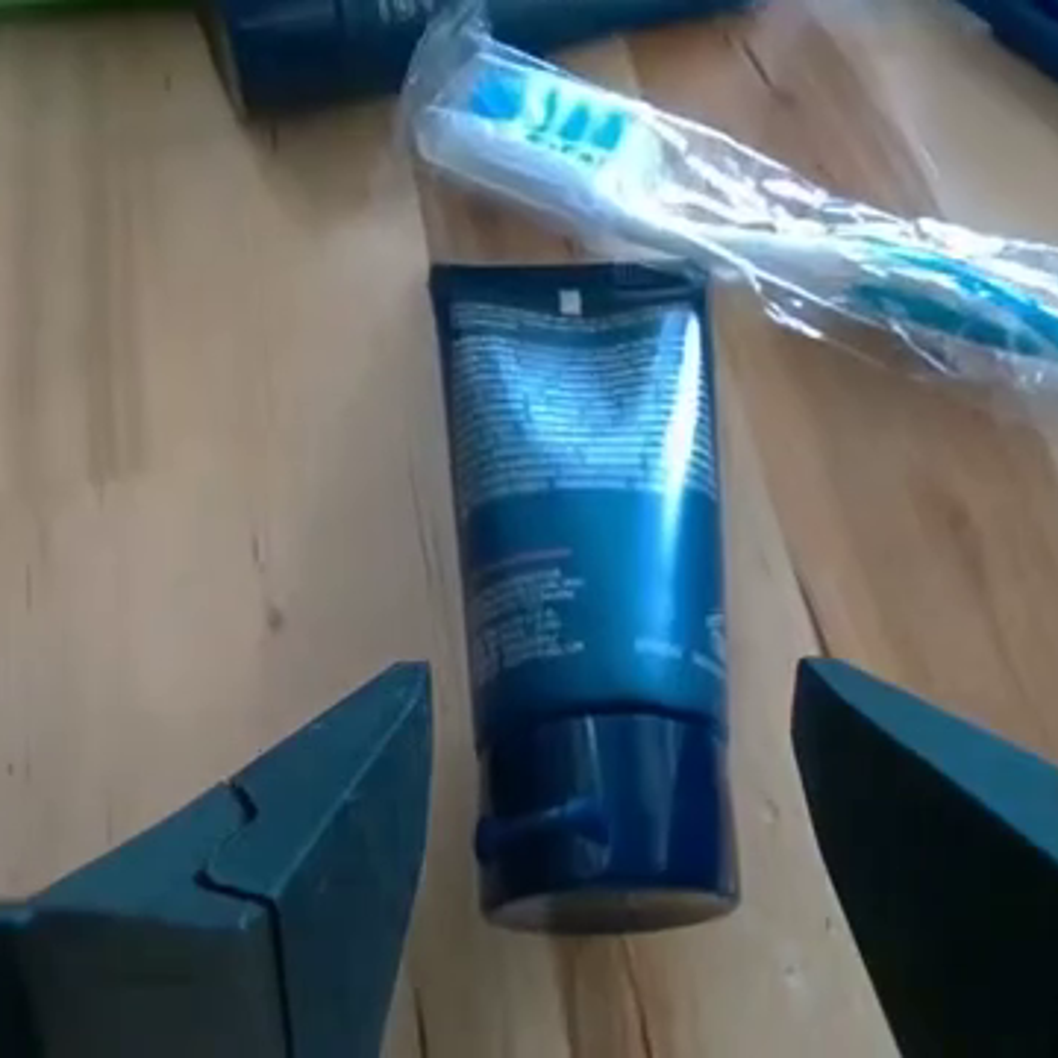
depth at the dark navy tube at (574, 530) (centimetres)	11.7
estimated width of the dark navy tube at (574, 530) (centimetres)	3.2
